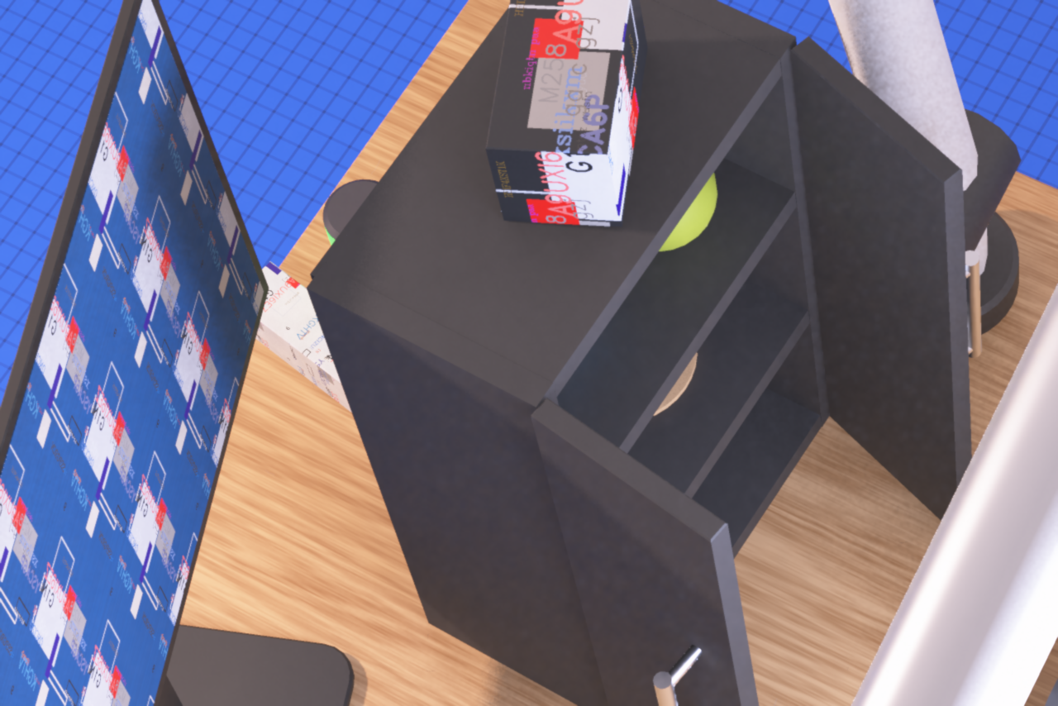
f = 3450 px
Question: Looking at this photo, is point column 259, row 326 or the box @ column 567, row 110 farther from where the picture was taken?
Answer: My answer is point column 259, row 326.

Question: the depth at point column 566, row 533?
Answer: That's 2.01 metres.

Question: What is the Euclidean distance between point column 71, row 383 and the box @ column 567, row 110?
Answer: roughly 0.32 metres

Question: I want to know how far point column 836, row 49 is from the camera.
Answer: It's about 3.37 metres away.

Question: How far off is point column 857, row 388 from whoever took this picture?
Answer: Close to 2.28 metres.

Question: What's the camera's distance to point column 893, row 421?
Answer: Roughly 2.26 metres.

